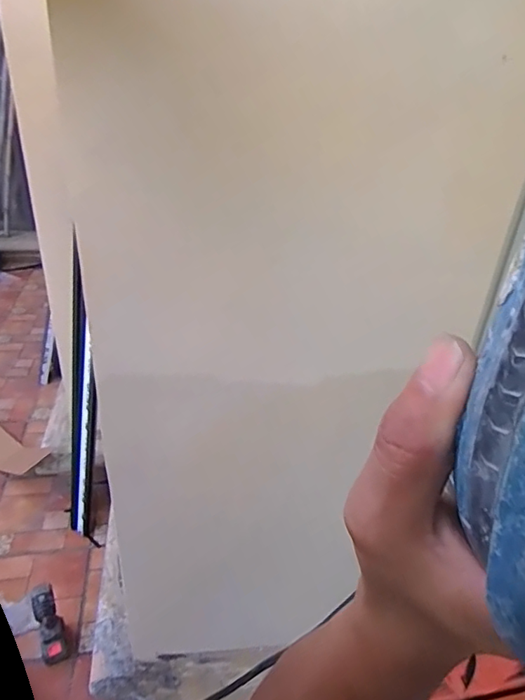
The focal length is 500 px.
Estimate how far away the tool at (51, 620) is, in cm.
140.9
